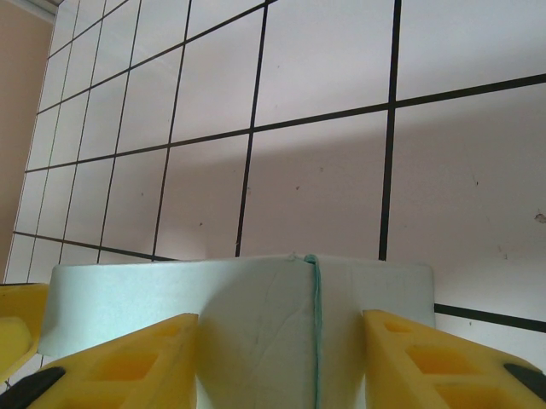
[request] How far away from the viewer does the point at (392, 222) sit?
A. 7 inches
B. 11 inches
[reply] A. 7 inches
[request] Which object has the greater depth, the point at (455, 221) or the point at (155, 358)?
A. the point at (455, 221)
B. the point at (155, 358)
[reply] A. the point at (455, 221)
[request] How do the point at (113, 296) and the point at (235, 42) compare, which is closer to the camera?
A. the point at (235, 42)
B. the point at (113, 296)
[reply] B. the point at (113, 296)
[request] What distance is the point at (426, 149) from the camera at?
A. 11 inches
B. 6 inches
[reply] B. 6 inches
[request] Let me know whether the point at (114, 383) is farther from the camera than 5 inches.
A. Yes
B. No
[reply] B. No
